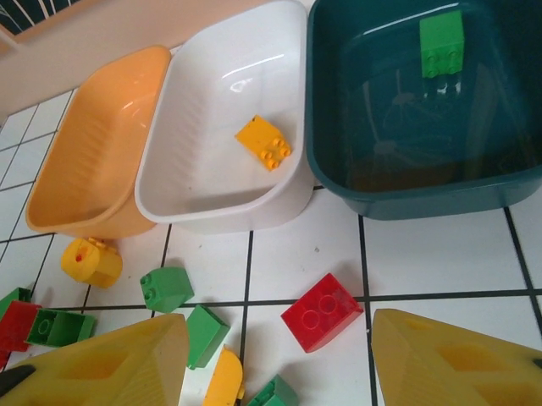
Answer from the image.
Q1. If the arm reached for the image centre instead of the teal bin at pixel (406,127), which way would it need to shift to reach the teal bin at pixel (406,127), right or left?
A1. Right.

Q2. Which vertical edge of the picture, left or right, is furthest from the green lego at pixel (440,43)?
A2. Left.

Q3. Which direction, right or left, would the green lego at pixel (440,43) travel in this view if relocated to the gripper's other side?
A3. Left.

